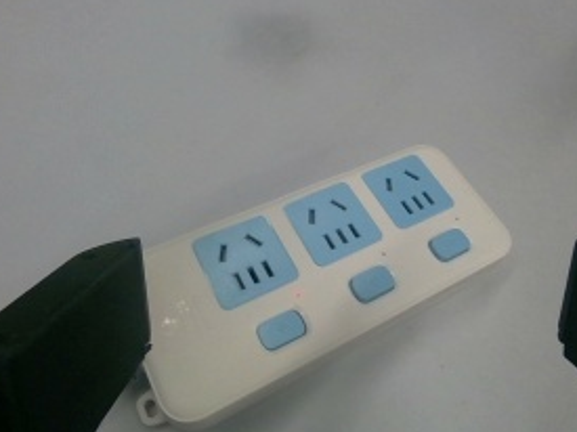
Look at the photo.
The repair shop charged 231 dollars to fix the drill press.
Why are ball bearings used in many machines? They reduce friction between moving parts so the parts turn more smoothly.
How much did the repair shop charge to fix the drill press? 231 dollars
Any idea how far the spot at pixel (x=506, y=273) is from the power strip at (x=330, y=279), in mm? Looks like 104 millimetres.
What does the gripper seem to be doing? Reaching for a power strip
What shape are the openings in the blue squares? Narrow slots
Which of the power strip at (x=330, y=279) and the spot at pixel (x=466, y=131) is the camera farther from? My answer is the spot at pixel (x=466, y=131).
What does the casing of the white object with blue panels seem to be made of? Hard plastic
